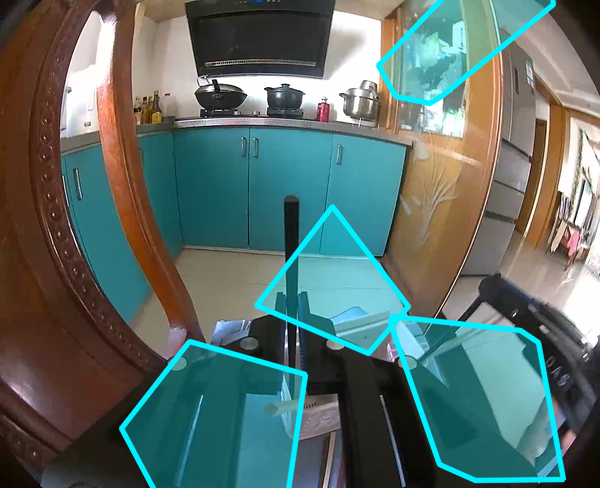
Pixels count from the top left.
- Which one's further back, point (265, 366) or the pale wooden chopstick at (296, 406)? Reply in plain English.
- The pale wooden chopstick at (296, 406) is farther.
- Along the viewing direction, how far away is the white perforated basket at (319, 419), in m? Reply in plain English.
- Approximately 0.169m.
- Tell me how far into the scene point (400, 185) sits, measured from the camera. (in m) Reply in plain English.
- It's roughly 1.189m from the lens.
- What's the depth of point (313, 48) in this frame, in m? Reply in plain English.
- Approximately 1.089m.
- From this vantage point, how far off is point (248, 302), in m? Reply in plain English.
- It's about 1.058m away.
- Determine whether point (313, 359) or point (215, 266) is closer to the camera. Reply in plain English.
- Point (313, 359) is nearer.
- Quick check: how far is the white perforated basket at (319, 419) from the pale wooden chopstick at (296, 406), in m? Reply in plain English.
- 0.050m or so.
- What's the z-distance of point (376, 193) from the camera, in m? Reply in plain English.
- The depth is 1.211m.
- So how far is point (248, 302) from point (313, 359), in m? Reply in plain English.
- Best guess: 1.031m.
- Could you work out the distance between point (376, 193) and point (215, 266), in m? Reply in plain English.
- Looks like 0.999m.
